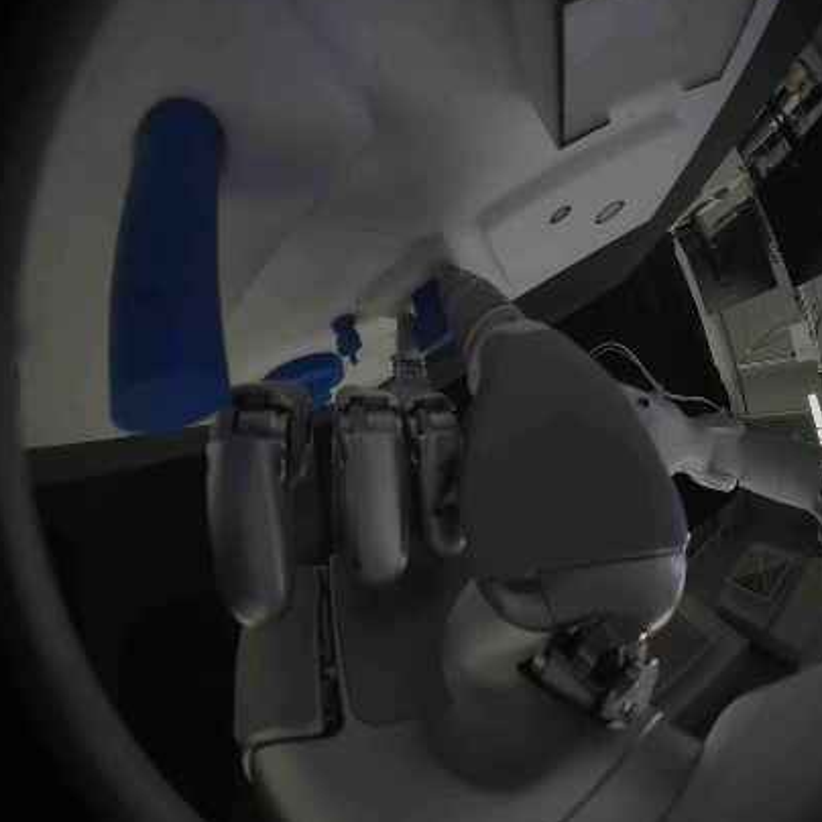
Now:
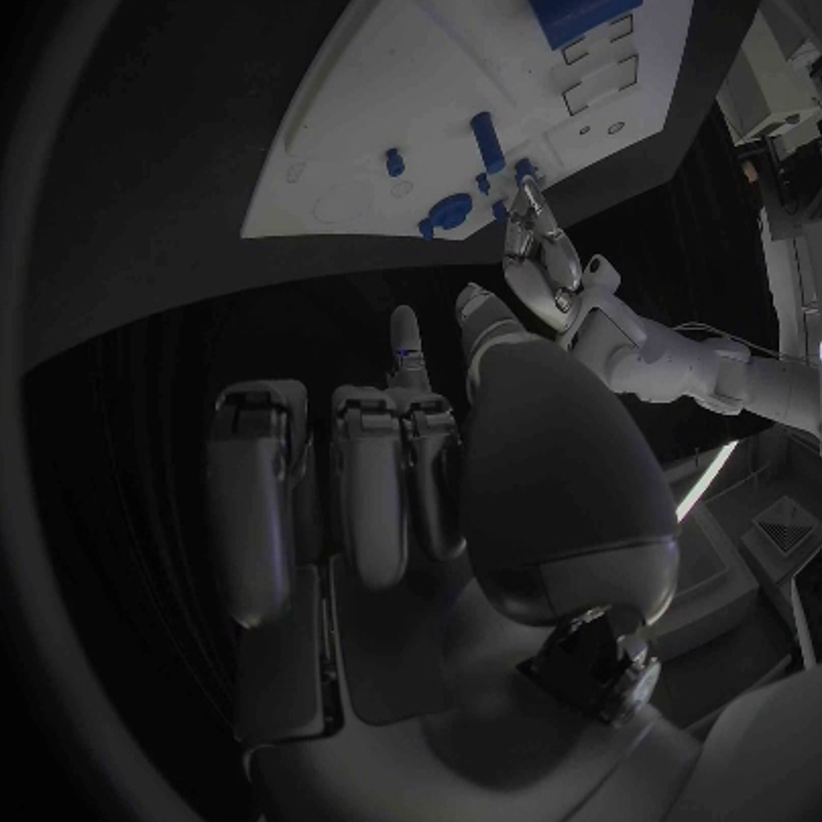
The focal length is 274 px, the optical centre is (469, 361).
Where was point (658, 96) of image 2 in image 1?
[680, 151]
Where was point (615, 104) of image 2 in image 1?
[628, 154]
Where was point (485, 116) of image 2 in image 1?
[204, 121]
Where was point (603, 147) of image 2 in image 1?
[575, 249]
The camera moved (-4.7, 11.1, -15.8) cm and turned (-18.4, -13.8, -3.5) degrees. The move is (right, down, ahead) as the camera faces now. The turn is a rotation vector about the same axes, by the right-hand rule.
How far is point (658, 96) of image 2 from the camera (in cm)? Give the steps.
Match in image 1: (680, 151)
Lens distortion: too large to triangulate
Depth ≈ 20.7 cm
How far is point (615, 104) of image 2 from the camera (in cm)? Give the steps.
Match in image 1: (628, 154)
Lens distortion: too large to triangulate
Depth ≈ 21.3 cm
